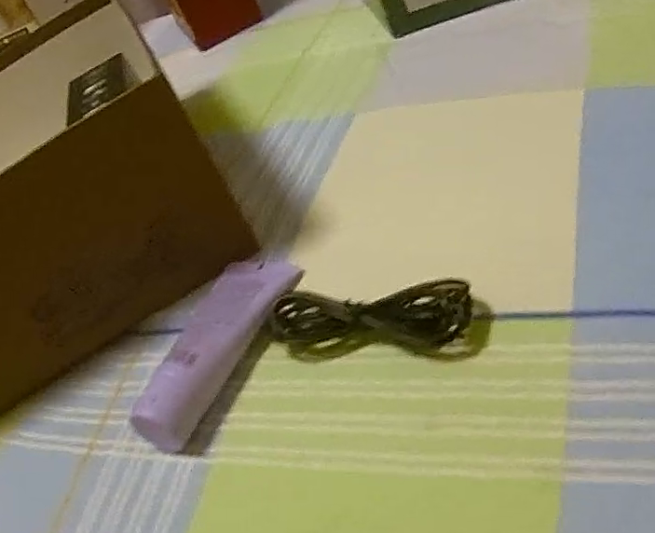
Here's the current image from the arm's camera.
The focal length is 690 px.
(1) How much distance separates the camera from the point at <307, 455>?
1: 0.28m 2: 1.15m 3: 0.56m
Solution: 1
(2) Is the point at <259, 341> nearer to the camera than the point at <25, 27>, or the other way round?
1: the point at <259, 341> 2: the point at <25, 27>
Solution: 1
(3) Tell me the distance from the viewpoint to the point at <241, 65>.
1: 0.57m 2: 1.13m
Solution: 1
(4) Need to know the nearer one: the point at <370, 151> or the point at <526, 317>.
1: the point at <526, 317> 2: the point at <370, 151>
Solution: 1
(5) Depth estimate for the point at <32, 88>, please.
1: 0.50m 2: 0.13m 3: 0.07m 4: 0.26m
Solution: 1
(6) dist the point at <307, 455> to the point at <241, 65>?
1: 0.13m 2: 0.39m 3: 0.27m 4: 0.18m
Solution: 2
